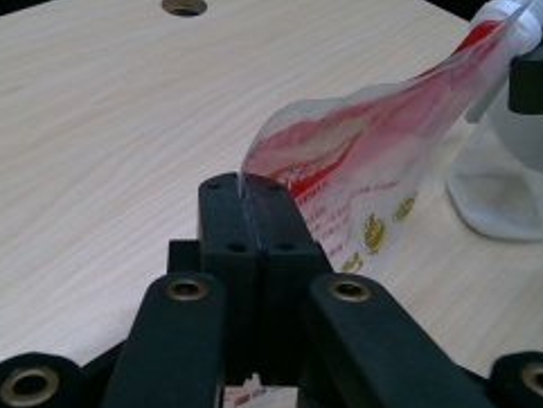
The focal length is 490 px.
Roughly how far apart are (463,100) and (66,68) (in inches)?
14.14

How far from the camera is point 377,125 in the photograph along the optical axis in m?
0.135

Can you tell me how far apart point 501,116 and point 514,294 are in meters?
0.116

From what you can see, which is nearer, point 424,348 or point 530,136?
point 424,348

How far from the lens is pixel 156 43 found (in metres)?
0.461

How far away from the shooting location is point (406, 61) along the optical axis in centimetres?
51.2

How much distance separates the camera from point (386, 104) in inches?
5.20

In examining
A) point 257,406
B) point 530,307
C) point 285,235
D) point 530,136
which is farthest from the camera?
point 530,307

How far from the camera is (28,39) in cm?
43.3

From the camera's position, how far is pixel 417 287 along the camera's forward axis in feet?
1.078

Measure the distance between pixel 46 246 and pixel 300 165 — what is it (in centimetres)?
22.8

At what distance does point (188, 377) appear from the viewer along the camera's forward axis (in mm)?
56

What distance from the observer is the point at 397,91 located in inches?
5.20

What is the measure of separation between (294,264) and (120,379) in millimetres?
37

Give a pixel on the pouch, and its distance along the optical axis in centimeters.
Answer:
(359,172), 14.3 centimeters

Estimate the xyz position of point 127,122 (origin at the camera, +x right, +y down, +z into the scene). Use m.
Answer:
(-0.116, -0.065, 0.382)

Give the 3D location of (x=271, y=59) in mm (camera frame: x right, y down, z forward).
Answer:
(-2, -138, 475)

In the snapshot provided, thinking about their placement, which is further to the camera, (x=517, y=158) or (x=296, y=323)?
(x=517, y=158)
